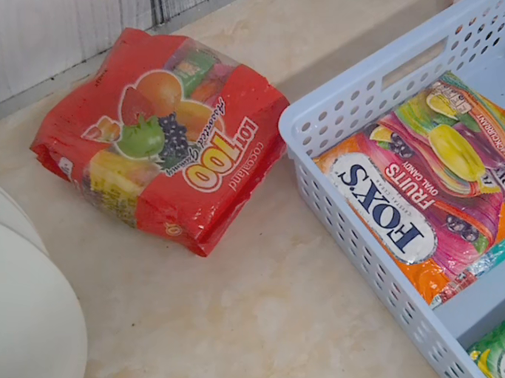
> Could a parallel gripper set to 30 centimetres close around the red bag near [165, 141]? (yes/no)
yes
